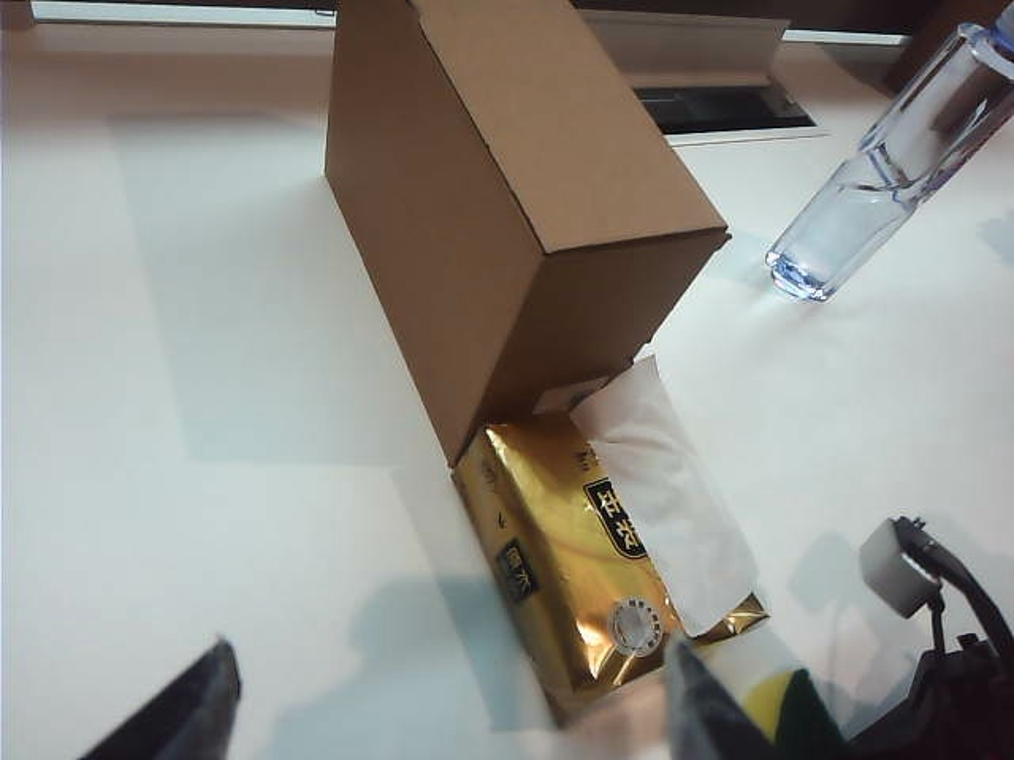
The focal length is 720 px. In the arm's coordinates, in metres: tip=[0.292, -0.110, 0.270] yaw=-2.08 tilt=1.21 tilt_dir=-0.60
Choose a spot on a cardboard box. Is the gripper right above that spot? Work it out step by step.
Cardboard box: pixel (529, 225)
Spot straight below the gripper: below the image
Gap right in the image ≈ 0.026 m
Gap up in the image ≈ 0.183 m
Image right, in the arm's axes = (cos(yaw), sin(yaw)) = (cos(-2.08), sin(-2.08)) = (-0.487, -0.873)
Image up, in the arm's axes = (-sin(yaw), cos(yaw)) = (0.873, -0.487)
Move = gap right · image right + gap up · image up = 0.026 · (-0.487, -0.873) + 0.183 · (0.873, -0.487) = (0.147, -0.112) m
Target = tip + move = (0.292, -0.110) + (0.147, -0.112) = (0.439, -0.222) m
Distance to move = √(0.147² + (-0.112)²) = 0.185 m
Lined up (within 0.02 m)? 0.185 ≥ 0.02, so no
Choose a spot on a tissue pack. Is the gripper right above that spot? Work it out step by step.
Tissue pack: pixel (593, 613)
Spot straight below the gripper: below the image
Gap right in the image ≈ 0.091 m
Gap up in the image ≈ 0.093 m
Image right, in the arm's axes = (cos(yaw), sin(yaw)) = (cos(-2.08), sin(-2.08)) = (-0.487, -0.873)
Image up, in the arm's axes = (-sin(yaw), cos(yaw)) = (0.873, -0.487)
Move = gap right · image right + gap up · image up = 0.091 · (-0.487, -0.873) + 0.093 · (0.873, -0.487) = (0.037, -0.125) m
Target = tip + move = (0.292, -0.110) + (0.037, -0.125) = (0.329, -0.235) m
Distance to move = √(0.037² + (-0.125)²) = 0.130 m
Lined up (within 0.02 m)? 0.130 ≥ 0.02, so no
